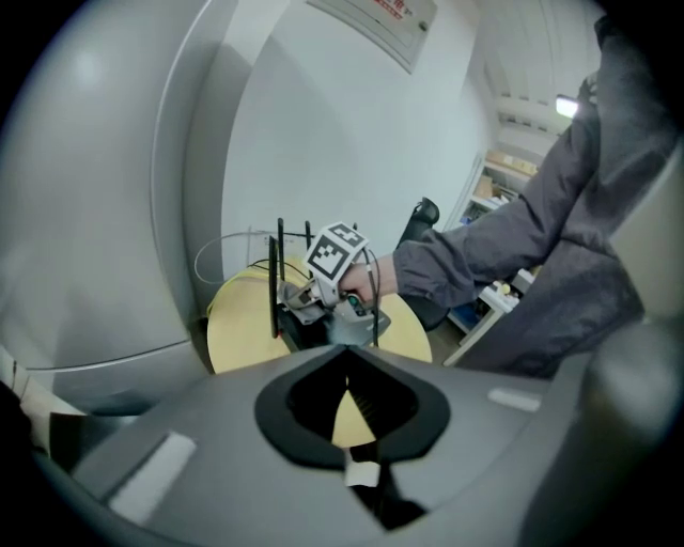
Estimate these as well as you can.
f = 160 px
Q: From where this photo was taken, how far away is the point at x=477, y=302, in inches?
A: 62.2 inches
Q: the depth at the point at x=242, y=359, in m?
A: 0.241 meters
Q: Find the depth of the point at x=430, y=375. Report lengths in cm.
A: 6.2 centimeters
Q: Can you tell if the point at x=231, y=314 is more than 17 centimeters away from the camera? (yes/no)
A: yes
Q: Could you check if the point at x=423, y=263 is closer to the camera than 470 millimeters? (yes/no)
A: yes
